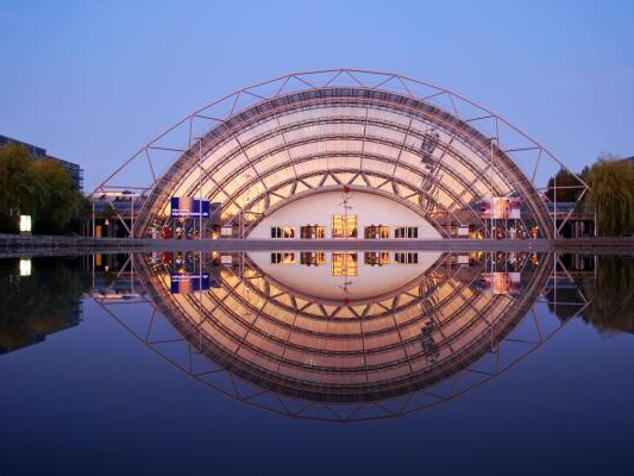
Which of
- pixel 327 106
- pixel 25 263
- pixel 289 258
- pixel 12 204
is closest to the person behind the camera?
pixel 25 263

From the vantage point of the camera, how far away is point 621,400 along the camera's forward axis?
4985 mm

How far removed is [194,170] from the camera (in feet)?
254

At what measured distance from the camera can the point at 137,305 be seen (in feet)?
41.4

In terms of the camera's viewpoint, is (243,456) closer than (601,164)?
Yes

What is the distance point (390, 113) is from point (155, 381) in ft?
234

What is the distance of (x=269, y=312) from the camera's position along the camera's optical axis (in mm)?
11680

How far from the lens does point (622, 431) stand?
13.7 feet

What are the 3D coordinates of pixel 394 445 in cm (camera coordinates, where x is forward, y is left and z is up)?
(410, -47, -127)

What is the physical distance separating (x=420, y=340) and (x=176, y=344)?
9.72ft

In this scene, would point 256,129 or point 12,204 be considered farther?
point 256,129

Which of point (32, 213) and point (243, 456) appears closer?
point (243, 456)

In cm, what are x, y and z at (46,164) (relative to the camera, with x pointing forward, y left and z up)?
(6344, 2521, 684)

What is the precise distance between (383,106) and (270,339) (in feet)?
224

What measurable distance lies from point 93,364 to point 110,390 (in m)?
1.23

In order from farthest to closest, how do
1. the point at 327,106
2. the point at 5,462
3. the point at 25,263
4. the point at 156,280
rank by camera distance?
1. the point at 327,106
2. the point at 25,263
3. the point at 156,280
4. the point at 5,462

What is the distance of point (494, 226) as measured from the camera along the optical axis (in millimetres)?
78758

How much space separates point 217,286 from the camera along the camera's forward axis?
1787 centimetres

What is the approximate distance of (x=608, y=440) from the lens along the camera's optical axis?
13.1 feet

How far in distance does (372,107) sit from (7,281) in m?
61.5

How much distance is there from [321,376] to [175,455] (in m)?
2.60

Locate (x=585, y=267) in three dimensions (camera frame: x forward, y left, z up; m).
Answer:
(26.55, -10.78, -1.17)

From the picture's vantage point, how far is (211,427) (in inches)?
176
